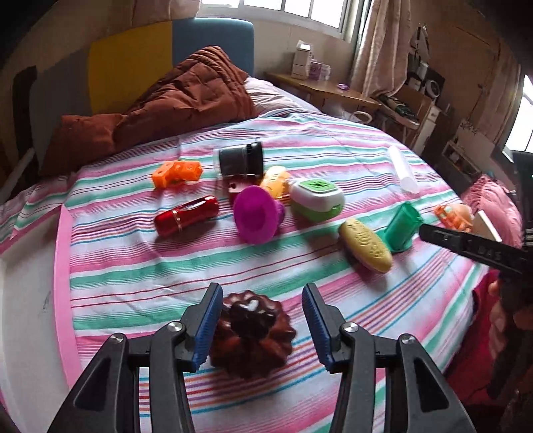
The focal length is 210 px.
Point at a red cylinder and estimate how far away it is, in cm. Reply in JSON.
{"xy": [175, 220], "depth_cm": 18.6}
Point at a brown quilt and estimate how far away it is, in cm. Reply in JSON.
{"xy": [202, 92], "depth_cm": 36.0}
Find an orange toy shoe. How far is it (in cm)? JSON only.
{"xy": [173, 172], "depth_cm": 24.2}
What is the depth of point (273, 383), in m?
0.121
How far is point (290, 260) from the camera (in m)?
0.198
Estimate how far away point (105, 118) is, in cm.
25.5
